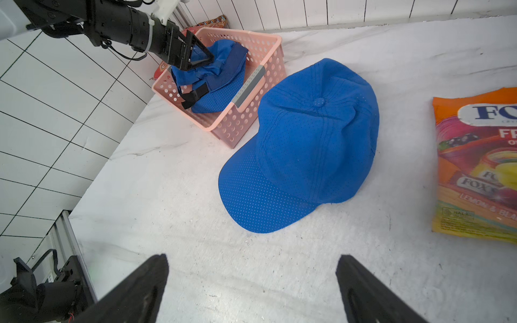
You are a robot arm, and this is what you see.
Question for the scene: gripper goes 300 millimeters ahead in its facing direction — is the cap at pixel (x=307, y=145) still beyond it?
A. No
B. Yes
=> A. No
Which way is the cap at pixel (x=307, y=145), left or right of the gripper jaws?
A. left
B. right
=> B. right
